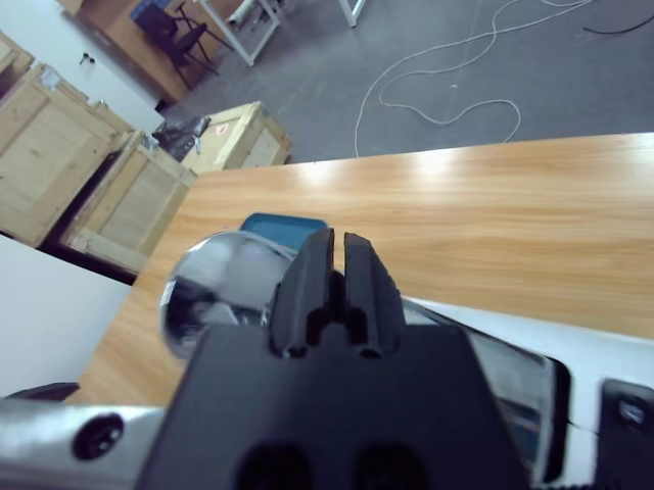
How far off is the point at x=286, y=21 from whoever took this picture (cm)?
340.5 cm
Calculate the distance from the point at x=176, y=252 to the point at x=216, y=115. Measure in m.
1.815 m
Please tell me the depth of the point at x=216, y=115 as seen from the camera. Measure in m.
2.183 m
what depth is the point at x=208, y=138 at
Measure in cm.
206.2 cm
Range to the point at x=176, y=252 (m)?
0.752 m
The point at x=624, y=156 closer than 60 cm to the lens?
yep
